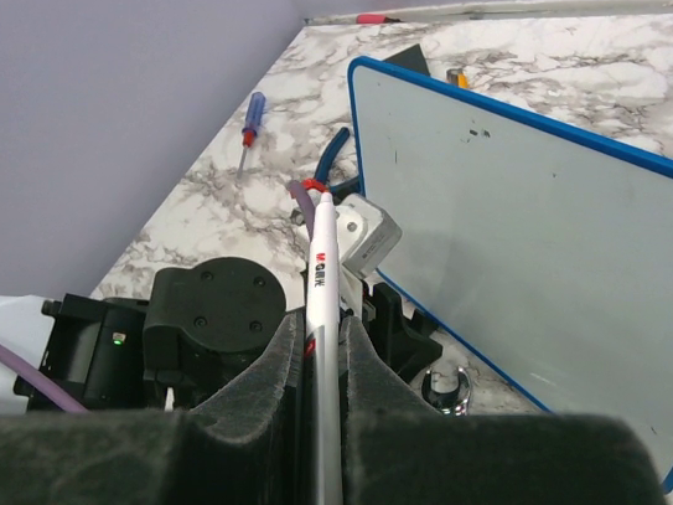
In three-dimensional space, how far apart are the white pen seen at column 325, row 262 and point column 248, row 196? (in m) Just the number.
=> 0.543
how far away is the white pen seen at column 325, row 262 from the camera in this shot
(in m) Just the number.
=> 0.157
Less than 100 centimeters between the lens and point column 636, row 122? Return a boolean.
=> true
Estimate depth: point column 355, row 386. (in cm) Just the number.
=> 9.1
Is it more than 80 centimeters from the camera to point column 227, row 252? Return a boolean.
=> false
